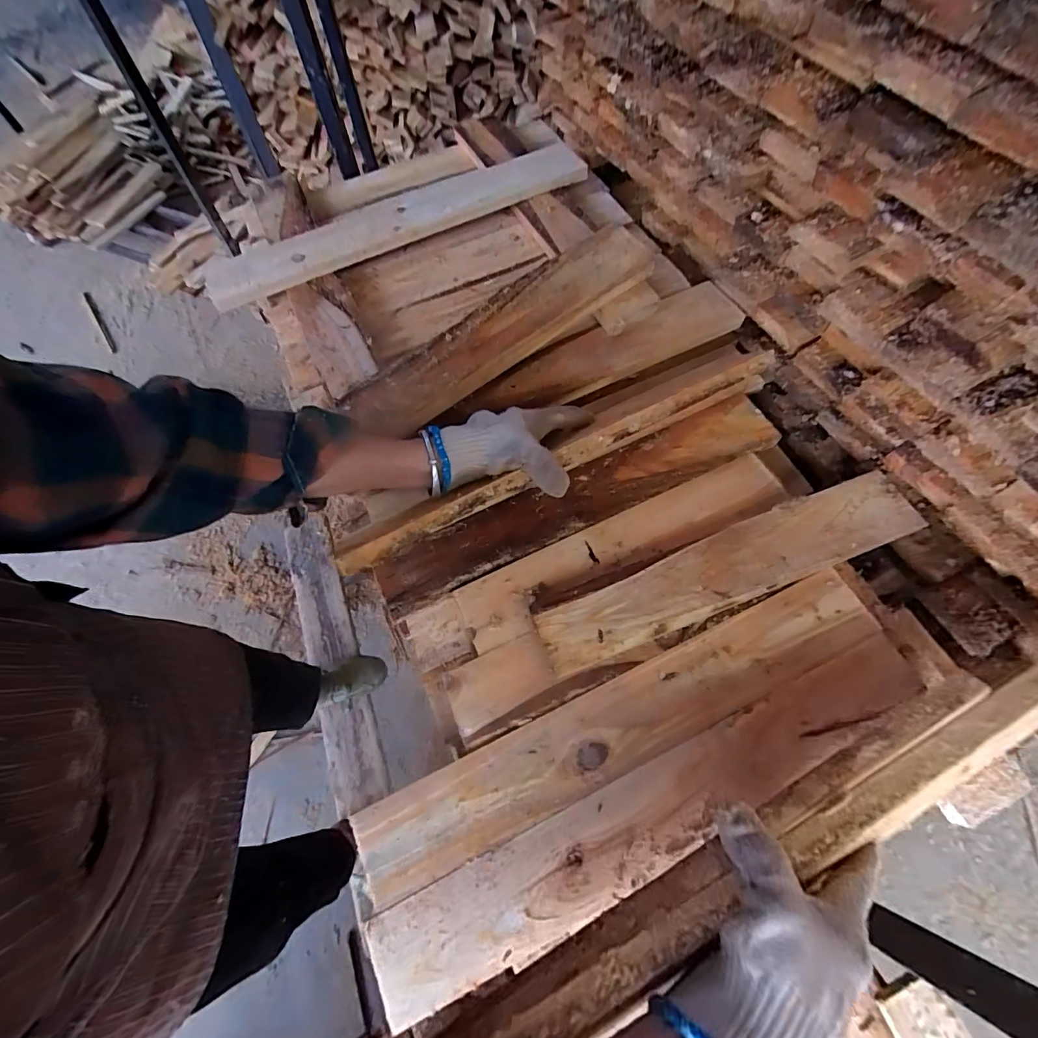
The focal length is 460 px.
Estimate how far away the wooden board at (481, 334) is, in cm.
50.6
